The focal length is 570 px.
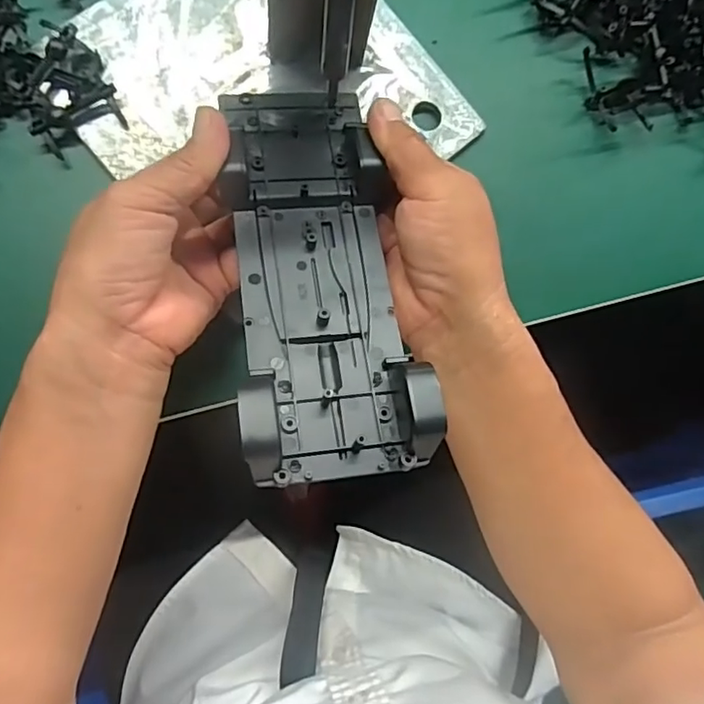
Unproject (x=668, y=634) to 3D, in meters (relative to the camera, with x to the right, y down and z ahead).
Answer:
(0.153, 0.136, 0.275)

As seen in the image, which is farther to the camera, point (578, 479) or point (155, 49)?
point (155, 49)

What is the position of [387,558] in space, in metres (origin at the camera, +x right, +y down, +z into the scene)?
(0.031, 0.179, 0.494)

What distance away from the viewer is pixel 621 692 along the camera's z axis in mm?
272

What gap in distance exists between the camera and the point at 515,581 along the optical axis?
12.42 inches

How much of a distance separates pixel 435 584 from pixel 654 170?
35.8 centimetres

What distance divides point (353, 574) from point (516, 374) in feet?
1.016

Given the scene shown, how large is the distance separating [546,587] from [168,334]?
9.10 inches

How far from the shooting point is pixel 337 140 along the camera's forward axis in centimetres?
28.7

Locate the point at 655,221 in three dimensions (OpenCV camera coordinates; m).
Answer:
(0.197, -0.084, 0.371)

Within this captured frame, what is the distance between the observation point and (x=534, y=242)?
374 millimetres

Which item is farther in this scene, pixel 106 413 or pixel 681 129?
pixel 681 129

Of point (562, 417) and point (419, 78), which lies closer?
point (562, 417)

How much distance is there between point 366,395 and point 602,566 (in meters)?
0.152

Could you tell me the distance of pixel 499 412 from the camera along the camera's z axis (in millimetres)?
273

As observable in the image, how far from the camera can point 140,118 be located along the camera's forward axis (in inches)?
12.86

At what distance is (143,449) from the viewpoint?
27.2 centimetres

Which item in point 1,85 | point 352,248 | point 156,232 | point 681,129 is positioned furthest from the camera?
point 681,129

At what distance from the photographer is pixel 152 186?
0.794ft

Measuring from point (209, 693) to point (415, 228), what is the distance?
352 millimetres

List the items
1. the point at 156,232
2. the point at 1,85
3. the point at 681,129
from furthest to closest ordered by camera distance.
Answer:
the point at 681,129 → the point at 1,85 → the point at 156,232

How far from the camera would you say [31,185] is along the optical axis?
12.74 inches

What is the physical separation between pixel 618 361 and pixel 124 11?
1.161 metres
